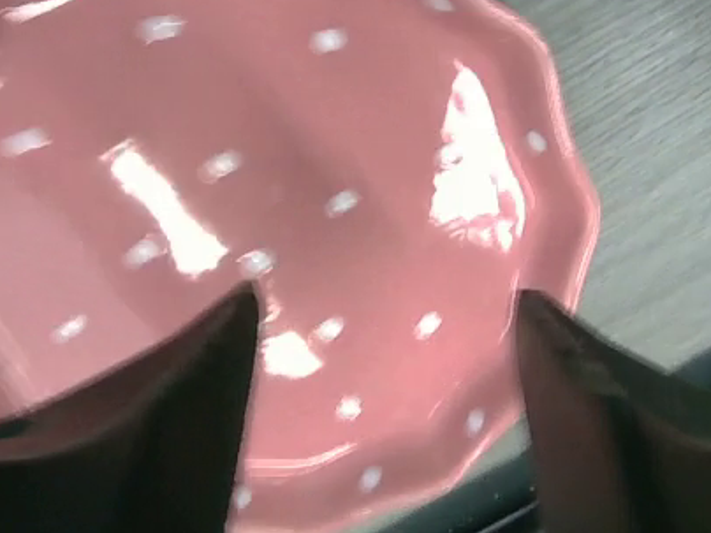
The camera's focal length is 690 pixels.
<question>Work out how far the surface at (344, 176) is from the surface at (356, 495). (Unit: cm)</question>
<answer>Roughly 10.7 centimeters in a straight line.</answer>
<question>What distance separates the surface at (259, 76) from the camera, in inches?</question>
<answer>I'd estimate 7.6 inches.</answer>
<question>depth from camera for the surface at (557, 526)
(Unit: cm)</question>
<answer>Around 11.1 centimeters.</answer>
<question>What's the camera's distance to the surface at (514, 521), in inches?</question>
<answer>Approximately 10.8 inches.</answer>
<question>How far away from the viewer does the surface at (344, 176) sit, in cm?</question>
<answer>20.6 centimeters or so.</answer>
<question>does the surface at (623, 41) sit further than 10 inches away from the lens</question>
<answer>no</answer>
